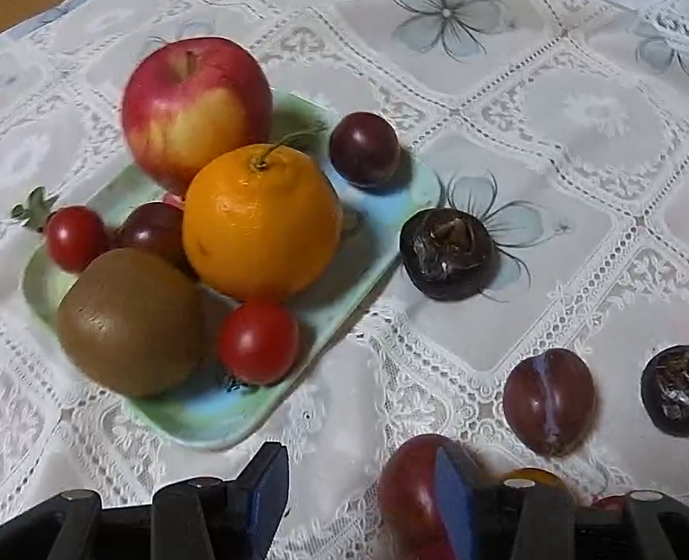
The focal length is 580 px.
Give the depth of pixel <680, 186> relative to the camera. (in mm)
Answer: Estimated at 298 millimetres.
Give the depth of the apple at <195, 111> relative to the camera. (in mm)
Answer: Estimated at 247 millimetres.
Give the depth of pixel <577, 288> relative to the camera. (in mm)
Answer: Estimated at 262 millimetres.
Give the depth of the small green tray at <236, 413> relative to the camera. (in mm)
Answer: Estimated at 233 millimetres.
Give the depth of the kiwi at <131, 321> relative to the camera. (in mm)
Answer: Estimated at 213 millimetres.
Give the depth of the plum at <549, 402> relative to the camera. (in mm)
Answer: Estimated at 208 millimetres.
